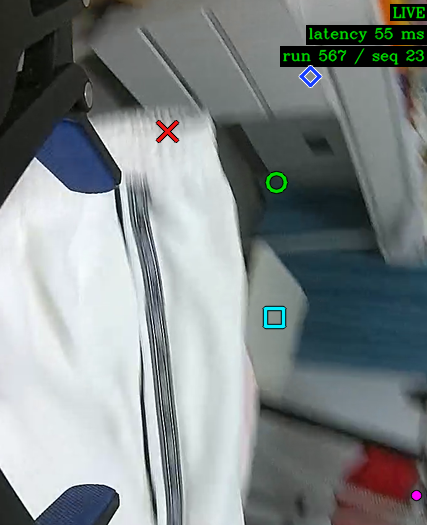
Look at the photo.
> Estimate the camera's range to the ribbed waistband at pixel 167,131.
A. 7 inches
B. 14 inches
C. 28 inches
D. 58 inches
B
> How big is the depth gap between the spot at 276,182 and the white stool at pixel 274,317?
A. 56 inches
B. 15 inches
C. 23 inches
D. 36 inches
D
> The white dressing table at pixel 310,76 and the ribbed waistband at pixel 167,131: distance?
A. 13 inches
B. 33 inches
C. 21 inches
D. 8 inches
B
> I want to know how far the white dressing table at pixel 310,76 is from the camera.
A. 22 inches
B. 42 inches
B
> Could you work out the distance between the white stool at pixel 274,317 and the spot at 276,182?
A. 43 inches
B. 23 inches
A
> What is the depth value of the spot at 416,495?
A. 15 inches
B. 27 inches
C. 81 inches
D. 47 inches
D
